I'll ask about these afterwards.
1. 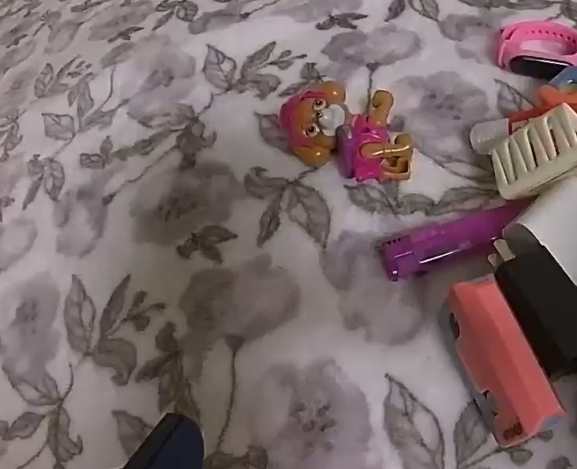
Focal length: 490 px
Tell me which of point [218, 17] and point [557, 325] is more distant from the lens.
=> point [218, 17]
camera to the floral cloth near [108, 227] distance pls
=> 11.7 inches
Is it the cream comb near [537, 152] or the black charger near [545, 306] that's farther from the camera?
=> the cream comb
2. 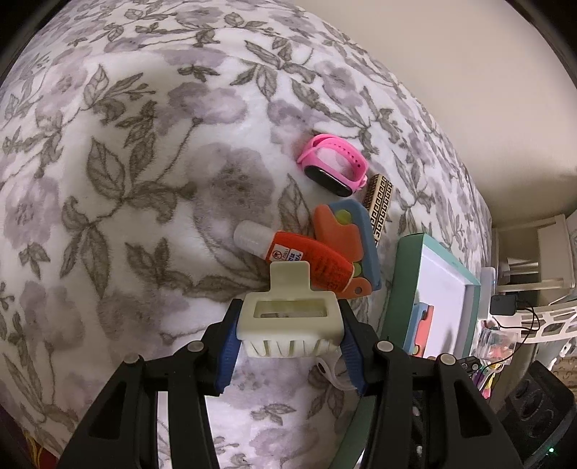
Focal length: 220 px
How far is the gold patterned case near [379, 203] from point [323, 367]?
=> 5.7 inches
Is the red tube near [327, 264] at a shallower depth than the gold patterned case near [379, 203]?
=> yes
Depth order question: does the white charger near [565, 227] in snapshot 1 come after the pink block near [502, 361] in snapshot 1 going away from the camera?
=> yes
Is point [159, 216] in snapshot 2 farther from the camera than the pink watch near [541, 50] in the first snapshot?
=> no
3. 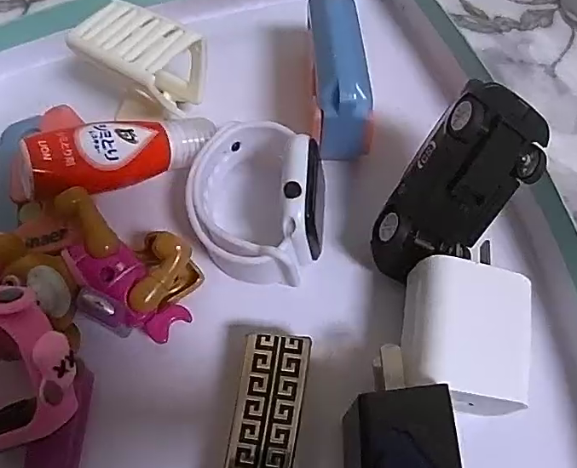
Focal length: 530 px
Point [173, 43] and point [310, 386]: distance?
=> 5.0 inches
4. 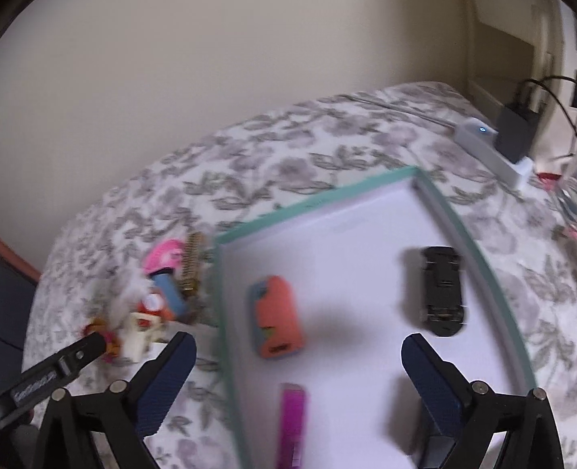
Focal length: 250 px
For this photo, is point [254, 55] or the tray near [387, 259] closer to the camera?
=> the tray near [387, 259]
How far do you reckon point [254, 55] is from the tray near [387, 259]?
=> 16.6 inches
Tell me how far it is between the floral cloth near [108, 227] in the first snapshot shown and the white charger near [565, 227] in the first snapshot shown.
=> 10.3 inches
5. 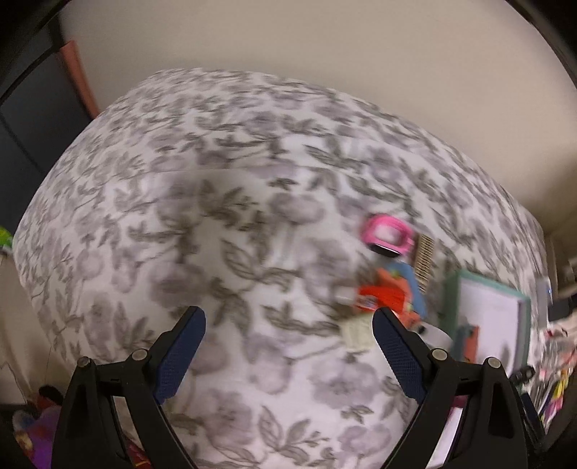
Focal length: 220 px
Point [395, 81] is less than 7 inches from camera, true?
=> no
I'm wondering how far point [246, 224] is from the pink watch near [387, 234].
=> 6.7 inches
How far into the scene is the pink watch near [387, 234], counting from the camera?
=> 10.0 inches
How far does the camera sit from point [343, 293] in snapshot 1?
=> 9.3 inches
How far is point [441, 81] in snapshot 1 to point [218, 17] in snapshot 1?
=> 8.0 inches
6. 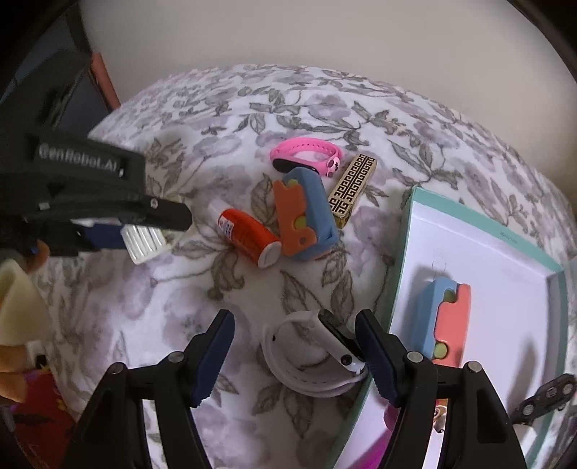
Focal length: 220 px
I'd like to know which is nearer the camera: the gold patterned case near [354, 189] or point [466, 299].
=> point [466, 299]
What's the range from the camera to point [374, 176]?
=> 7.5 inches
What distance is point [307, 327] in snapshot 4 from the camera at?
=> 7.8 inches
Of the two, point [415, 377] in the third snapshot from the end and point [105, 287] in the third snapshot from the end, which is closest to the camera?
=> point [415, 377] in the third snapshot from the end
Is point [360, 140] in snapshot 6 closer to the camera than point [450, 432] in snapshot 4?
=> no
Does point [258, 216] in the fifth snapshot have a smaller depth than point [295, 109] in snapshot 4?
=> yes
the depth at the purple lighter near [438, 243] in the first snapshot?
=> 8.8 inches
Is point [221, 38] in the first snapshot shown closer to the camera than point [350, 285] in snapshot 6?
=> no
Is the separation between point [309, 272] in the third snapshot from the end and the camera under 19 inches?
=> yes
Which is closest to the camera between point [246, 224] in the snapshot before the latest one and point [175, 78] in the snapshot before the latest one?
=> point [246, 224] in the snapshot before the latest one
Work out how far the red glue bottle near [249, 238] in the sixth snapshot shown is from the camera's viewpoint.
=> 5.7 inches
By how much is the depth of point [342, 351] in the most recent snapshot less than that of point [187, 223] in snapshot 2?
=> 1.1 inches
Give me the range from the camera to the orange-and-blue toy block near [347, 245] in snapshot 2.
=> 5.8 inches
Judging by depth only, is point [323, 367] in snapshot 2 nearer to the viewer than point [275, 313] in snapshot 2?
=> no
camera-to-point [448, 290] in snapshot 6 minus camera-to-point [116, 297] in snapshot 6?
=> -1.4 inches
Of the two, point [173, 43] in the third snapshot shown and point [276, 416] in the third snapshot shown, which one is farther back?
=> point [173, 43] in the third snapshot shown
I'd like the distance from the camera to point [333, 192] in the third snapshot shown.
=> 7.9 inches
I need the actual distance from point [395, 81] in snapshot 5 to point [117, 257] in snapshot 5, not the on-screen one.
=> 21.9 inches
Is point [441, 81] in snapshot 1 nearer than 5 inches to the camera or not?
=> no
